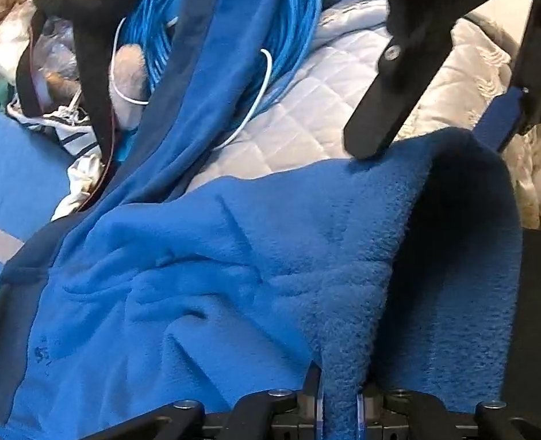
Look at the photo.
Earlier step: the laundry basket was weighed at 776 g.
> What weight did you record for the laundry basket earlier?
The laundry basket weighed 776 g.
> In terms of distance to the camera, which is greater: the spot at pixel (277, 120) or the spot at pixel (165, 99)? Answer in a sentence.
In terms of distance to the camera, between the spot at pixel (277, 120) and the spot at pixel (165, 99) the larger belongs to the spot at pixel (165, 99).
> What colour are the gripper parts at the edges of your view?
Mostly black
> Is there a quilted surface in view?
Yes, a quilted surface is visible in the background.
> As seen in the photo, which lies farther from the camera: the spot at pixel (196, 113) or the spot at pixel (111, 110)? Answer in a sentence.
Seen from the camera, of the spot at pixel (196, 113) and the spot at pixel (111, 110) the further one is the spot at pixel (111, 110).
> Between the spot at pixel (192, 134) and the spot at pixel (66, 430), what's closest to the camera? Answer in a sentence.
The nearer to the camera, of the spot at pixel (192, 134) and the spot at pixel (66, 430), is the spot at pixel (66, 430).
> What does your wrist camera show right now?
A blue fleecy piece of fabric is bunched up close to the camera between dark gripper parts, with a pale quilted surface, a bundle of blue cable and other clutter behind it.
